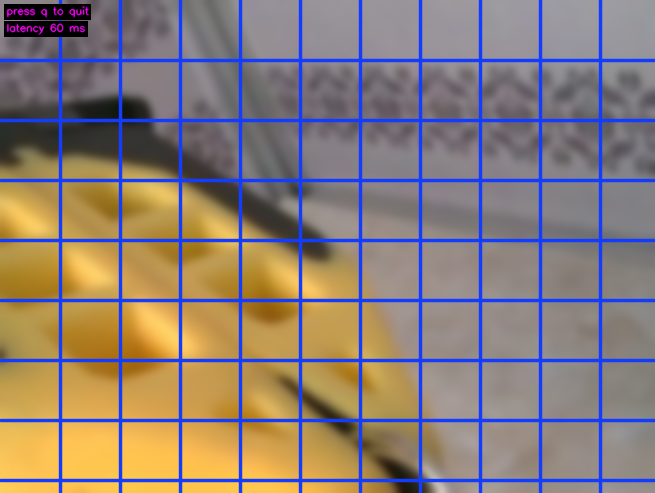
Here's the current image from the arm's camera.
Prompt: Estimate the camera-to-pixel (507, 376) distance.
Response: around 54.8 centimetres

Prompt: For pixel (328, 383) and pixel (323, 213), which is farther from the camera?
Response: pixel (323, 213)

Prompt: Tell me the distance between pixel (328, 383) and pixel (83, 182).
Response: around 4.2 centimetres

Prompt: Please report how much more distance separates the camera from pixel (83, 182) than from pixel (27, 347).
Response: around 3.1 centimetres

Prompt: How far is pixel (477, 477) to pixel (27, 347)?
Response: around 44.3 centimetres

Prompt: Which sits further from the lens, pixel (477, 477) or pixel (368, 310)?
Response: pixel (477, 477)

